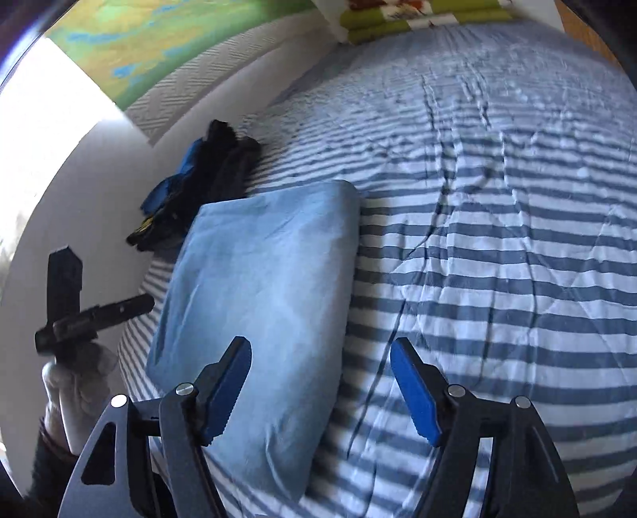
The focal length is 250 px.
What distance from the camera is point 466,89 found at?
0.24 m

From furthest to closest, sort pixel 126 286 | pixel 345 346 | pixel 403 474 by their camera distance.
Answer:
pixel 126 286, pixel 345 346, pixel 403 474

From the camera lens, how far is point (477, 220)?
0.16 m

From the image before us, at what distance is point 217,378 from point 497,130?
1.049 ft

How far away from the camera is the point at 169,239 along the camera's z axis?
1.141 feet

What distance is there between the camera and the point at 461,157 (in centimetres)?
19.3

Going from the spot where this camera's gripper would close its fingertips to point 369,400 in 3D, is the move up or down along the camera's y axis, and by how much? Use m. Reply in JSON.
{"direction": "down", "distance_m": 0.047}

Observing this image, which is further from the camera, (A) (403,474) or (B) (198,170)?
(B) (198,170)

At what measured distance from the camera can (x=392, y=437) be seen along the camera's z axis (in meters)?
0.12

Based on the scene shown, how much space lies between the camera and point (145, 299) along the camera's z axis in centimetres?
24.2

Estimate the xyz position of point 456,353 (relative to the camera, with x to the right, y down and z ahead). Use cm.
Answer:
(8.4, 5.0, 12.7)

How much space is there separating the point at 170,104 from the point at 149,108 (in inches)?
2.90

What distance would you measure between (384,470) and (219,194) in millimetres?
429

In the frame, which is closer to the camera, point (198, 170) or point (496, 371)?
point (496, 371)

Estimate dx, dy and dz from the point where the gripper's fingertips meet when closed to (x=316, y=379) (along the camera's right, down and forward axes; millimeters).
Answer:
(-3, 31, 15)

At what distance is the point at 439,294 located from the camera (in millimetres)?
152

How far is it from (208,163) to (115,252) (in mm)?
430

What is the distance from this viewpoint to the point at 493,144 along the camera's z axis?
0.18 metres

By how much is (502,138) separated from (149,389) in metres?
0.59

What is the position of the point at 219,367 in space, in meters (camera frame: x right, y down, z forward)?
(-0.040, 0.037, 0.086)

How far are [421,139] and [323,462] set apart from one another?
326 mm

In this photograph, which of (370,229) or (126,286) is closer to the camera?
(370,229)

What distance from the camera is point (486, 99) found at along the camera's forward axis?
0.21m

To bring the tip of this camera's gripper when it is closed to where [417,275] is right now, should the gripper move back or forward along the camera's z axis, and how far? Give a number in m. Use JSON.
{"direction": "forward", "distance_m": 0.039}

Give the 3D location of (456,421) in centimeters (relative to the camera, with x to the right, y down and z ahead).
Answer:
(4.1, 4.5, 5.6)

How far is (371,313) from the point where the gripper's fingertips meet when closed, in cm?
5.8

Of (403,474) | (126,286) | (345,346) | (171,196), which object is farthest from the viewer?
(126,286)
